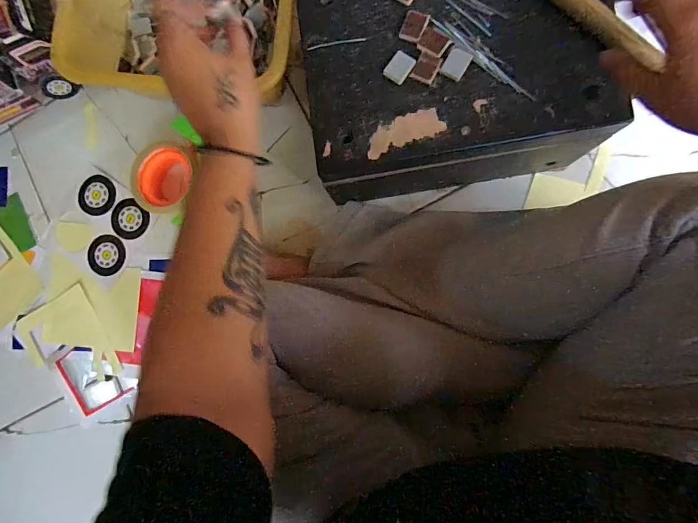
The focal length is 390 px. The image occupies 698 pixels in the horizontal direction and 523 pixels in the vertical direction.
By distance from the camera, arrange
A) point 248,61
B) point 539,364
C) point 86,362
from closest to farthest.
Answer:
point 248,61 < point 539,364 < point 86,362

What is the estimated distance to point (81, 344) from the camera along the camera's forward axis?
541 millimetres

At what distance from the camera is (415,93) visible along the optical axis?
372 mm

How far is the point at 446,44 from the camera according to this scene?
366mm

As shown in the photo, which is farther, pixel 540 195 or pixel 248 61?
pixel 540 195

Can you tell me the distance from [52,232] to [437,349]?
55.1cm

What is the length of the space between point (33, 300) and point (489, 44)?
2.190ft

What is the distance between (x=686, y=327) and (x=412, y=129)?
25.8 cm

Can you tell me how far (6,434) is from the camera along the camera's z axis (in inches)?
21.01

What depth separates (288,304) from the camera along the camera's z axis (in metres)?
0.363

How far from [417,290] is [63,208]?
0.520 m

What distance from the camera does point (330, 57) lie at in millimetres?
375

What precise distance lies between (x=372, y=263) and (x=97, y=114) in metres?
0.472

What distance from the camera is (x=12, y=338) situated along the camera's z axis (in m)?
0.547

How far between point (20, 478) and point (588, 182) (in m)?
0.879

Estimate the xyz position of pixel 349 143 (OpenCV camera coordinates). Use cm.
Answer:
(0.0, -11.2, 37.6)

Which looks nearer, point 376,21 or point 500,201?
point 376,21

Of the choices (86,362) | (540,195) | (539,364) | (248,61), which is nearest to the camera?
(248,61)

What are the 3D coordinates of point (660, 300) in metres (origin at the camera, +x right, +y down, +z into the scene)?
(0.224, 0.028, 0.299)

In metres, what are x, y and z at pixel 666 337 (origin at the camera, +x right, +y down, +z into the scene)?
(0.227, 0.054, 0.297)

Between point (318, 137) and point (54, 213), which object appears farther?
point (54, 213)

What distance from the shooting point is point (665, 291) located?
0.296m

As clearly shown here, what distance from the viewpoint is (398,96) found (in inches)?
14.69
